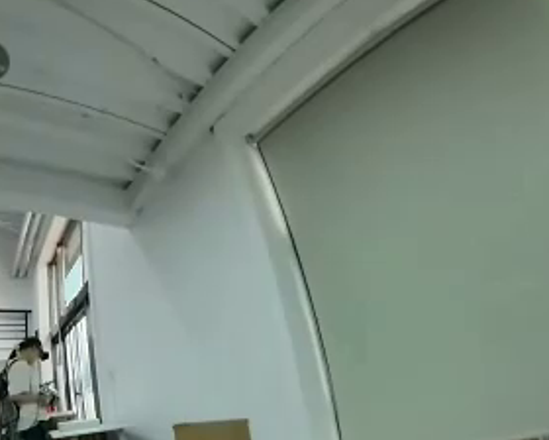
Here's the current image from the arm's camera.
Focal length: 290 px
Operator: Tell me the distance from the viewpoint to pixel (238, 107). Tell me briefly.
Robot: The range from the camera to pixel (238, 107) is 182 cm.
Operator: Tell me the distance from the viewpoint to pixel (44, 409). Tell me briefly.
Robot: The range from the camera to pixel (44, 409) is 132 cm.
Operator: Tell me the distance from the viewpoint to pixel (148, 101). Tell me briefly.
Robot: The range from the camera to pixel (148, 101) is 180 cm.
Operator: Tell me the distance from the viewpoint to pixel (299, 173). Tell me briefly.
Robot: The range from the camera to pixel (299, 173) is 167 cm.
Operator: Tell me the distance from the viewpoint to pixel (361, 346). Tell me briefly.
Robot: The range from the camera to pixel (361, 346) is 122 cm.
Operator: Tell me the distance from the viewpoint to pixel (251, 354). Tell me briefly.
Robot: The range from the camera to pixel (251, 354) is 129 cm.
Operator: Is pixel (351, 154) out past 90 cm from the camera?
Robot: Yep
